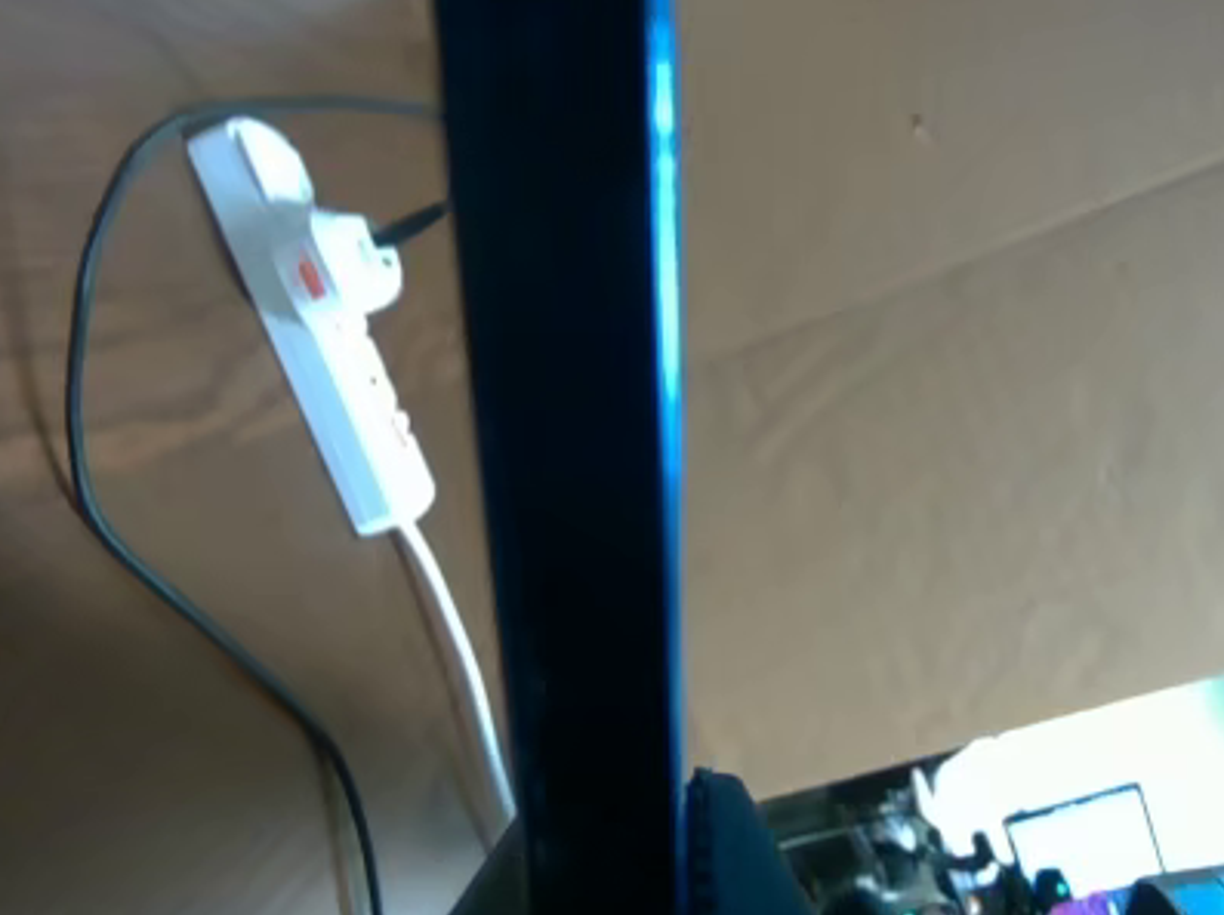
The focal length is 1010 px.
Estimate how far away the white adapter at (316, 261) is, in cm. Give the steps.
Real span ~ 20.6 cm
Edges: (253, 122), (427, 507)
Apparent span = sqrt((427 - 253)**2 + (507 - 122)**2) = 422 px
Depth = focal length * real span / apparent span = 1010 * 20.6 / 422 = 49.3 cm
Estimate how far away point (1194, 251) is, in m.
0.804
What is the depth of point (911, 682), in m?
0.929
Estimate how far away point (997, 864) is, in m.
2.285
